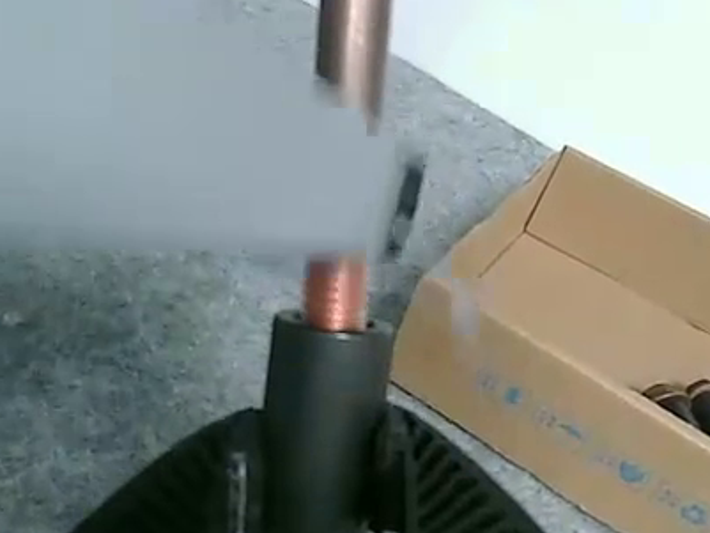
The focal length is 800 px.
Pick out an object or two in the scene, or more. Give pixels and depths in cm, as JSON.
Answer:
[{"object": "black sleeve", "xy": [317, 440], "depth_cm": 10.8}]

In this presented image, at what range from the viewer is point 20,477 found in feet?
0.74

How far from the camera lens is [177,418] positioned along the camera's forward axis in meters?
0.26

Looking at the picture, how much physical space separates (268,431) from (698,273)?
30.5 centimetres

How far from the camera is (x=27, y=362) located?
259mm

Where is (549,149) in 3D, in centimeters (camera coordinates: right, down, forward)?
(12.0, -7.2, 49.2)

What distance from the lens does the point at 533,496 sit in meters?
0.27

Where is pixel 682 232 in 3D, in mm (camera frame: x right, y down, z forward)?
(148, -15, 361)

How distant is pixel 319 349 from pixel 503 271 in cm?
27.2

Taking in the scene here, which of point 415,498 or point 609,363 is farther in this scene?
point 609,363

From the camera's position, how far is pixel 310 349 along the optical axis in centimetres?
10.8

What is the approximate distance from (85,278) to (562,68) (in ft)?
1.02

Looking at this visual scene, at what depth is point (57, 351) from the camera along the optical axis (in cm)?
26.6

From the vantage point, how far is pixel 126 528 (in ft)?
0.30

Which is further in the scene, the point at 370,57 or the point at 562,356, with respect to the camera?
the point at 562,356

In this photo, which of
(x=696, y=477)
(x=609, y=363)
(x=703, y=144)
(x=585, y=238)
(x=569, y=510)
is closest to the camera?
(x=696, y=477)

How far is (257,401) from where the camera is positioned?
0.27 metres

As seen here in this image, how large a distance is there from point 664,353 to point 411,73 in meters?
0.26
